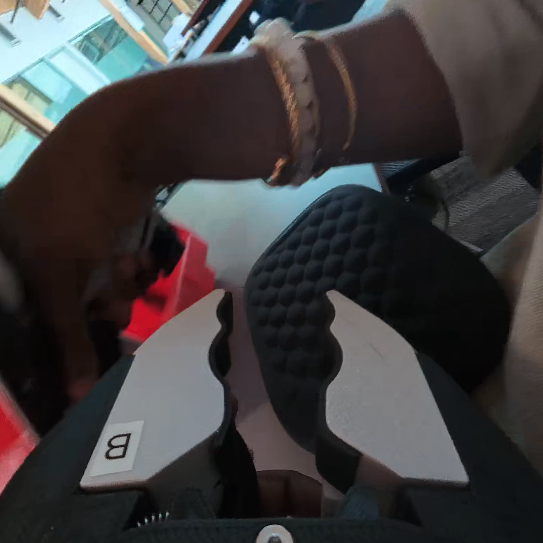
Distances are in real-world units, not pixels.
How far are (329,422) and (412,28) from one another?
0.620 feet

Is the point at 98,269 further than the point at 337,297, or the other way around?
the point at 98,269

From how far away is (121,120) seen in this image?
153 mm

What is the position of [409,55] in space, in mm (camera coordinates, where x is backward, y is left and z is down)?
(-175, -66, -101)

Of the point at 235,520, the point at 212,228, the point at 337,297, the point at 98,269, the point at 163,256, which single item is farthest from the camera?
the point at 212,228

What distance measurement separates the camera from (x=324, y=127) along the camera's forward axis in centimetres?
17.0

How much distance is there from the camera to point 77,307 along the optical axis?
0.149 meters

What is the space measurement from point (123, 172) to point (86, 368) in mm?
91

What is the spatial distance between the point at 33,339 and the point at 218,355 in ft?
0.257

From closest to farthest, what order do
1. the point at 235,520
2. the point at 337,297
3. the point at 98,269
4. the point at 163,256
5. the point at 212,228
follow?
the point at 235,520 < the point at 337,297 < the point at 98,269 < the point at 163,256 < the point at 212,228

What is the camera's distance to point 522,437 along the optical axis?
0.100 metres

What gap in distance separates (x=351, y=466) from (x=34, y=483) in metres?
0.062

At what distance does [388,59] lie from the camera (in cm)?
17.4

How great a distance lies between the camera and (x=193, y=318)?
118 mm

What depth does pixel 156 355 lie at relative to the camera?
99mm

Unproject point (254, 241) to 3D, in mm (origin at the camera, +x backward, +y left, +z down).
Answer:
(-345, 17, -27)

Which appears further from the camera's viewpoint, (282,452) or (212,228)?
(212,228)

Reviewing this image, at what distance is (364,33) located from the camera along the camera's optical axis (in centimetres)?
17.6

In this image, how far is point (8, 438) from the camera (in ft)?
1.105

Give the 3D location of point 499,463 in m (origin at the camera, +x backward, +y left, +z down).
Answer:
(-0.061, -0.046, 0.039)

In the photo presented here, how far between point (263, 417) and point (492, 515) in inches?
6.29

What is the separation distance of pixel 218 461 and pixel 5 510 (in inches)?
1.54

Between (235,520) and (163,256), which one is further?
(163,256)
